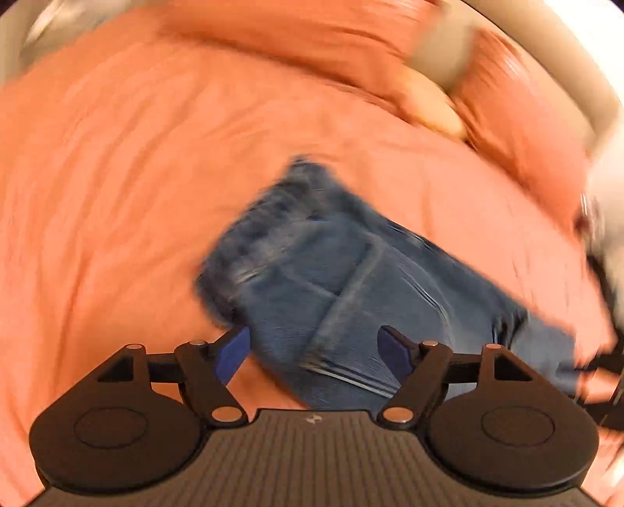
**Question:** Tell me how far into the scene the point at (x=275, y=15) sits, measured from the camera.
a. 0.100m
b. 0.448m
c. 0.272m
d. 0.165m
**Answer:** b

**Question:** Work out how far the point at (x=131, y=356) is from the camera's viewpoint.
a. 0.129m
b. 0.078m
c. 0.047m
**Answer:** b

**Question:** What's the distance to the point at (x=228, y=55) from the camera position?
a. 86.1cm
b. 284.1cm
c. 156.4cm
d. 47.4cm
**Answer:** d

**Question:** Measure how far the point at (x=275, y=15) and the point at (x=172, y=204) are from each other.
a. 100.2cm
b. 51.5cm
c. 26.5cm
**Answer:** b

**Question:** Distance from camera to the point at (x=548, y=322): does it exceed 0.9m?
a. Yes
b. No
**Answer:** b

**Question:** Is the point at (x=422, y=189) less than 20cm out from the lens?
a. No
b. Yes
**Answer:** a

